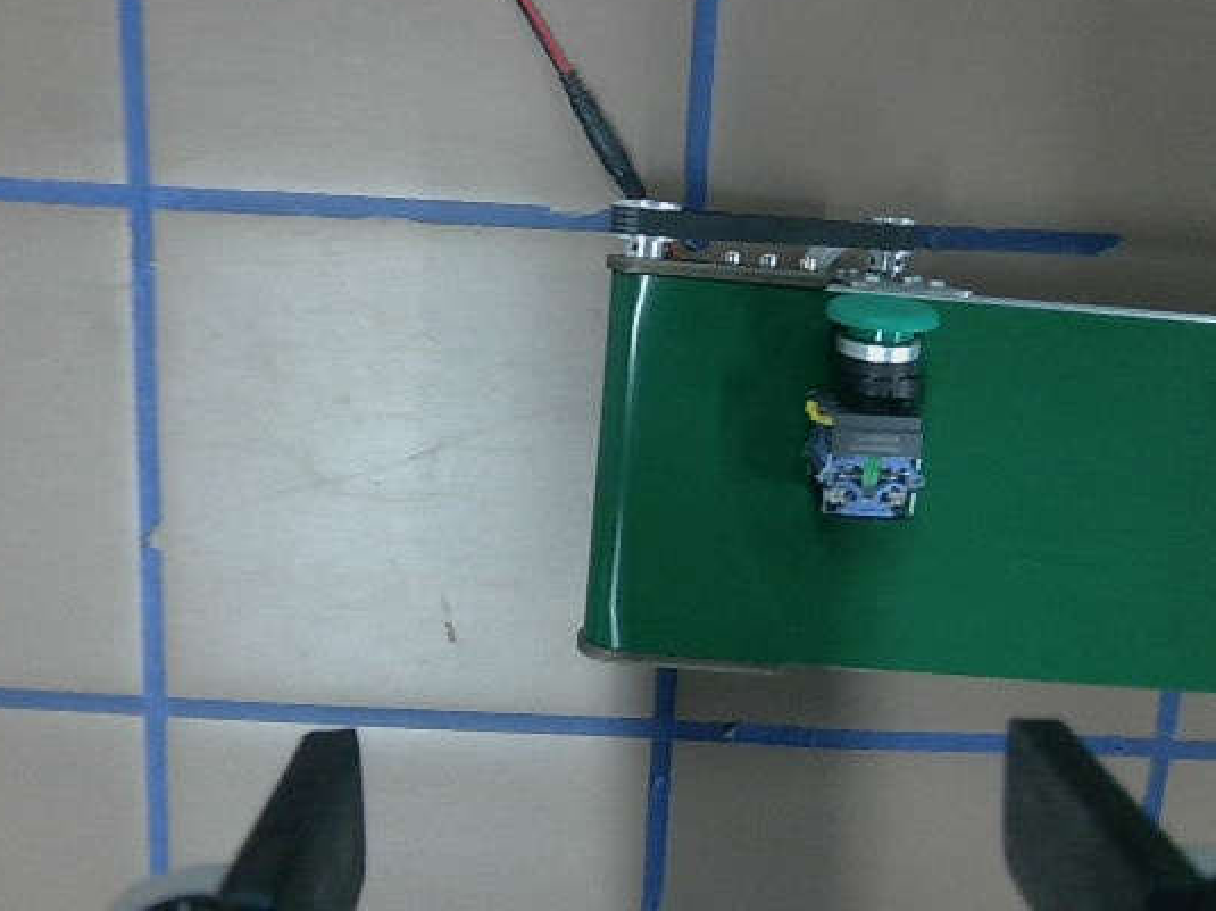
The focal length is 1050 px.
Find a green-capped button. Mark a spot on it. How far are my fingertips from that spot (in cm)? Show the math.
Where the fingertips would meet: at (674, 747), depth: about 16.0 cm
Green-capped button: at (883, 319), depth: about 37.3 cm
Forward = object depth - fingertip depth = 37.3 - 16.0 = 21.3 cm
Right of the fingertips: about 9.0 cm
Down from the fingertips: about -7.5 cm
Distance = sqrt(forward^2 + right^2 + down^2) = sqrt(21.3^2 + 9.0^2 + (-7.5)^2) = 24.3 cm
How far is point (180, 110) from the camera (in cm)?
44.7
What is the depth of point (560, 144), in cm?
45.1
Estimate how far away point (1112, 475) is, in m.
0.407
